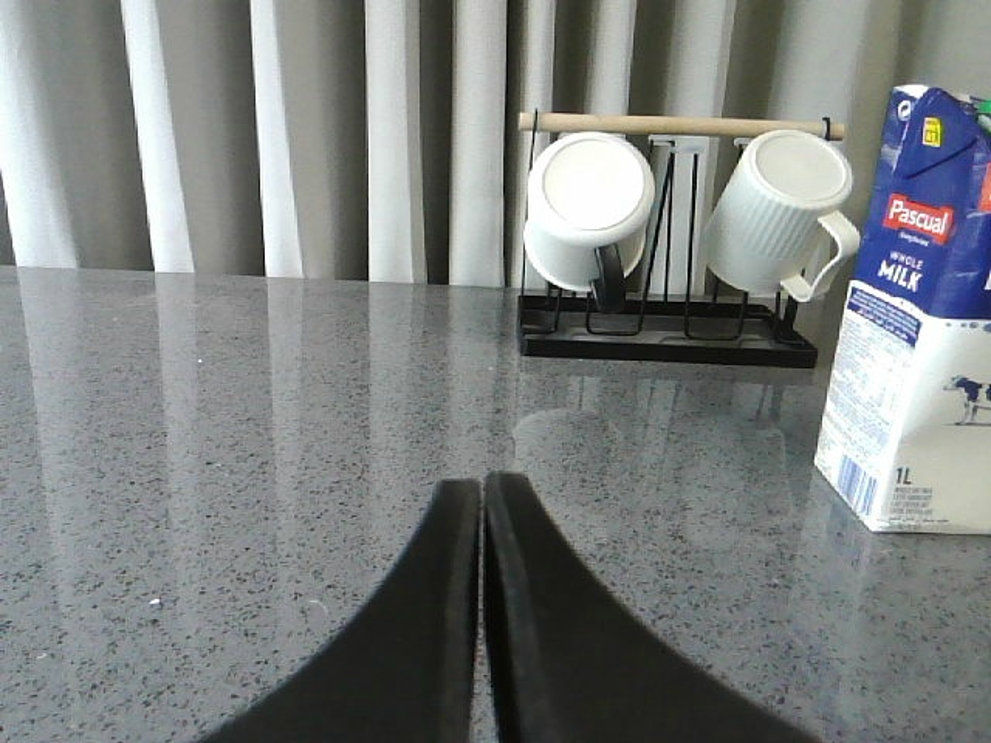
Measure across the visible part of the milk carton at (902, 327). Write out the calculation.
Physical size: about 20.5 cm
Edge pixels: (902, 87), (902, 530)
Size in pixels = 530 - 87 = 443 px
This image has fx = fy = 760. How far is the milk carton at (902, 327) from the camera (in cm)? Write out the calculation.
Distance from the camera = focal length * physical size / size in pixels = 760 * 20.5 / 443 = 35.2 cm
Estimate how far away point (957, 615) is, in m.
0.307
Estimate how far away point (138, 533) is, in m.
0.346
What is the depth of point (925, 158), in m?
0.333
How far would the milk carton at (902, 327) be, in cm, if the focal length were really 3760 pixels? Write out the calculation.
Distance from the camera = focal length * physical size / size in pixels = 3760 * 20.5 / 443 = 174.0 cm
